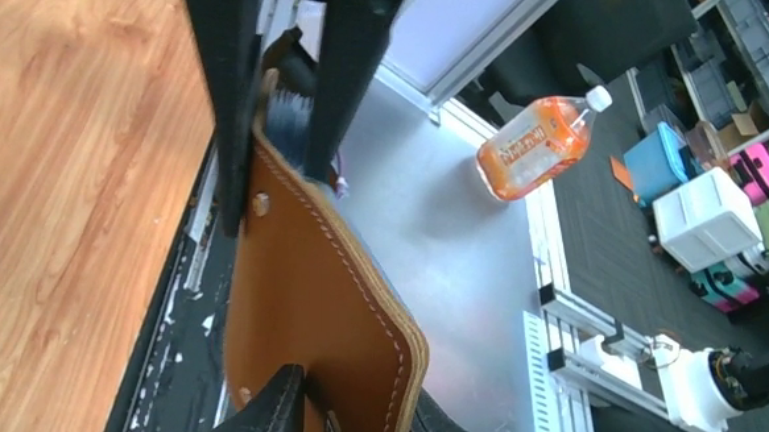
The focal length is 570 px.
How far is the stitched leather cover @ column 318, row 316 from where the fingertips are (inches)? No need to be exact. 1
